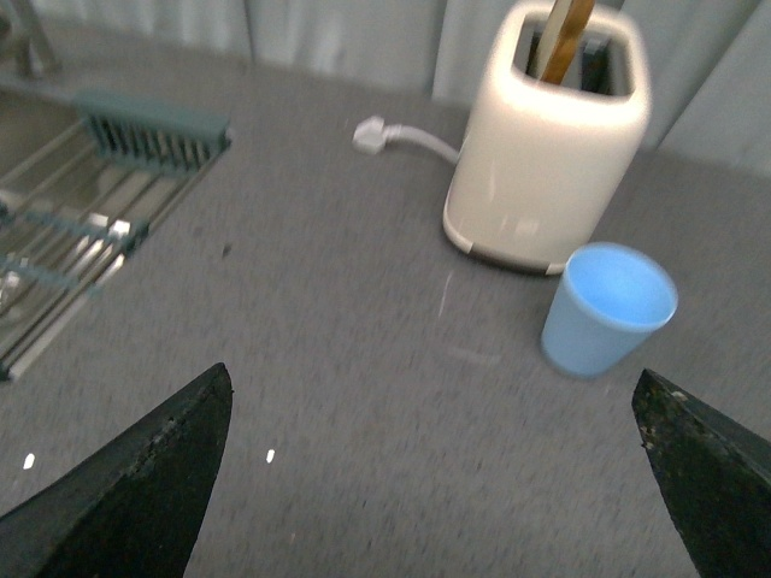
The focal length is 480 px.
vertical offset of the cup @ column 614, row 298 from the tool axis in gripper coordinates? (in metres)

down 0.126 metres

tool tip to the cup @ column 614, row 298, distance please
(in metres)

0.332 metres

